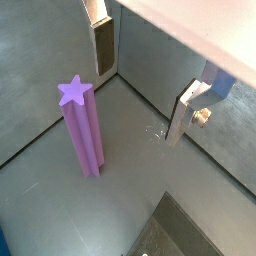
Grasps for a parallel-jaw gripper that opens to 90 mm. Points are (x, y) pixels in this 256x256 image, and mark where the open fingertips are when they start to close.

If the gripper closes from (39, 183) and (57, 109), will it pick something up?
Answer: No

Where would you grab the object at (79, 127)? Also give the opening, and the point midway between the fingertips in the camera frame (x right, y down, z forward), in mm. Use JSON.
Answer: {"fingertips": [[57, 120], [103, 102]], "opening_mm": 64, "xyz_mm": [-60, -19, 214]}

